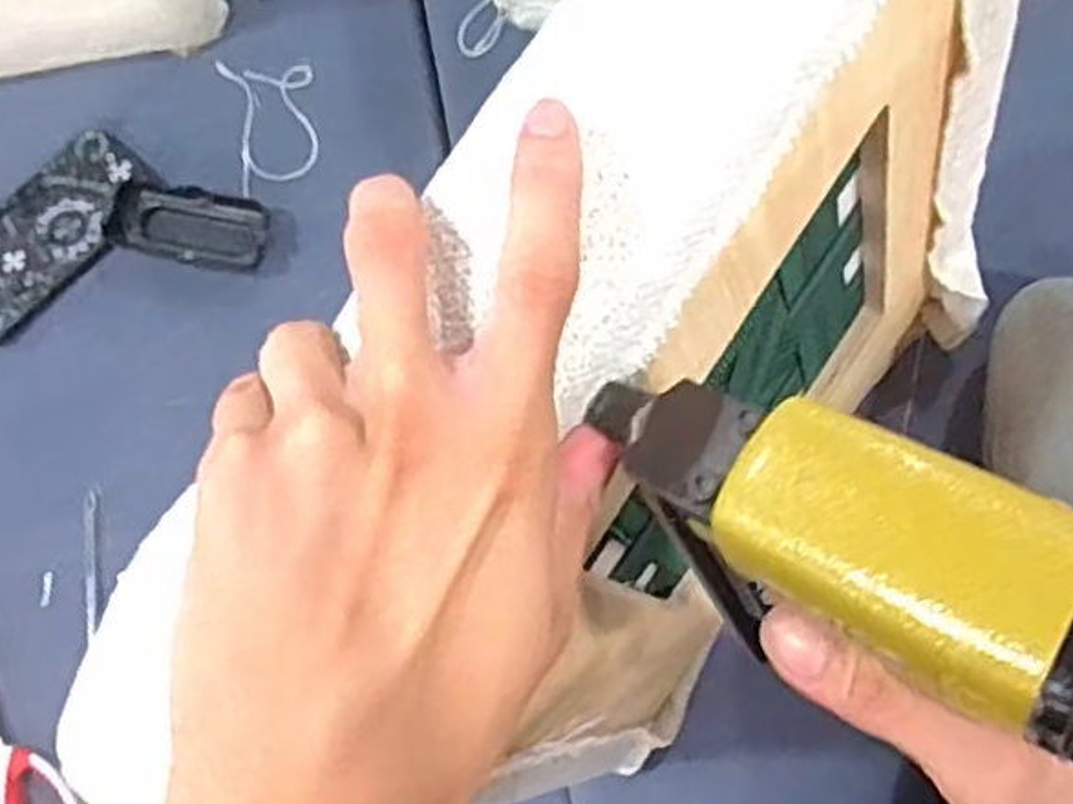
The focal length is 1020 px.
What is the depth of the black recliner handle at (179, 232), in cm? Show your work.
Opposite edges: (113, 209), (268, 243)
Actual size ≈ 11.4 cm
Size in pixels = √((268 − 113)² + (243 − 209)²) = 159 px
Depth = focal length × actual size ÷ size in pixels = 1020 × 11.4 ÷ 159 = 73.1 cm
